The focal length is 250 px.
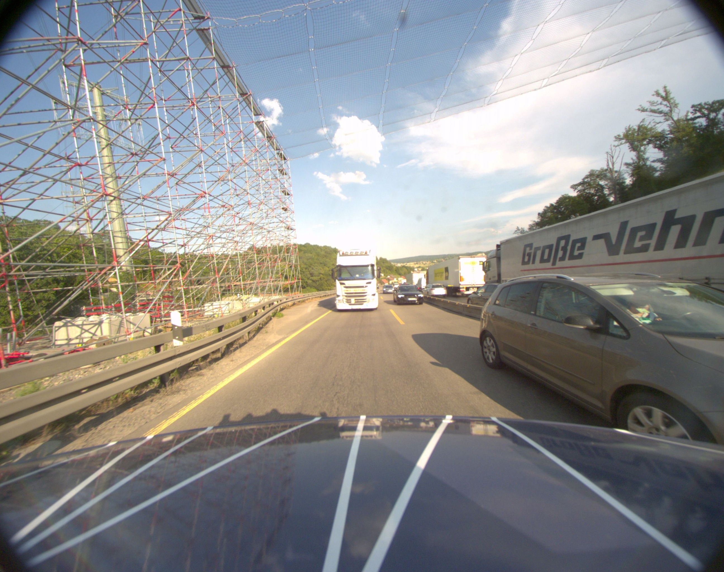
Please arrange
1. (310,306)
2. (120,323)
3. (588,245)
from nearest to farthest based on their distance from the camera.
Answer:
1. (120,323)
2. (588,245)
3. (310,306)

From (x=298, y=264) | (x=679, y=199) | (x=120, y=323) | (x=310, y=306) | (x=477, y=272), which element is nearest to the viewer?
(x=679, y=199)

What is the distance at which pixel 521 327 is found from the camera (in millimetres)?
3513

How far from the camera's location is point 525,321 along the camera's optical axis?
3.44m

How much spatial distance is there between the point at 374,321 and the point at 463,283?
51.0 feet

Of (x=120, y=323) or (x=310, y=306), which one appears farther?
(x=310, y=306)

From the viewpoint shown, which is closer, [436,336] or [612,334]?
[612,334]

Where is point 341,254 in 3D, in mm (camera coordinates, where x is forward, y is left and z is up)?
(14615, 1252, 2005)

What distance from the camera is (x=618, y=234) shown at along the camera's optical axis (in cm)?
865

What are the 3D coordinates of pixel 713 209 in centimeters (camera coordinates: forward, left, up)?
(627, -863, 195)

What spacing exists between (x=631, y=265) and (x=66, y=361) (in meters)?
16.4

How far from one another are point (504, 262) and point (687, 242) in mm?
9057

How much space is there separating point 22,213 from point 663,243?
70.4 ft

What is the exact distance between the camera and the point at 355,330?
30.8 ft

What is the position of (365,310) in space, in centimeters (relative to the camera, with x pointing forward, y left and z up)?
(1615, -11, -140)

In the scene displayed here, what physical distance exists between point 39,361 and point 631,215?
1656 centimetres

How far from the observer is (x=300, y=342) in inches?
299

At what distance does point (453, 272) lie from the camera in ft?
84.7

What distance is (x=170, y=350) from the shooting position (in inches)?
157

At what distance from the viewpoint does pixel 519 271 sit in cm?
1441

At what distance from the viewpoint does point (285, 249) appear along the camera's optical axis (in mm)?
24885

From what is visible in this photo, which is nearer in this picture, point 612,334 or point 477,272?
point 612,334

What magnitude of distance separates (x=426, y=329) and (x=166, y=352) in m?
7.44
